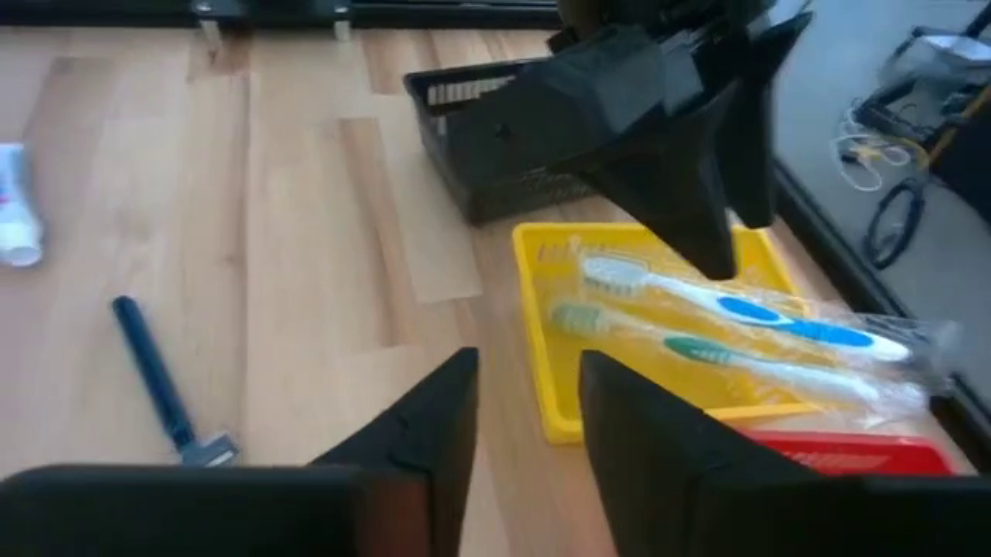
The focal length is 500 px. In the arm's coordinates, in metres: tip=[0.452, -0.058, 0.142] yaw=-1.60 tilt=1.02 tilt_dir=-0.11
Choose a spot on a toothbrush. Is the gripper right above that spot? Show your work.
Toothbrush: pixel (617, 276)
Spot straight below the gripper: (470, 526)
Gap right in the picture ≈ 0.068 m
Gap up in the picture ≈ 0.113 m
Picture right, in the arm's axes = (cos(yaw), sin(yaw)) = (cos(-1.60), sin(-1.60)) = (-0.029, -1.000)
Picture up, in the arm's axes = (-sin(yaw), cos(yaw)) = (1.000, -0.029)
Move = gap right * picture right + gap up * picture up = 0.068 * (-0.029, -1.000) + 0.113 * (1.000, -0.029) = (0.111, -0.071) m
Goal = tip + move = (0.452, -0.058) + (0.111, -0.071) = (0.563, -0.129) m
Length of the move = sqrt(0.111^2 + (-0.071)^2) = 0.132 m
Lined up (within 0.02 m)? 0.132 >= 0.02, so no
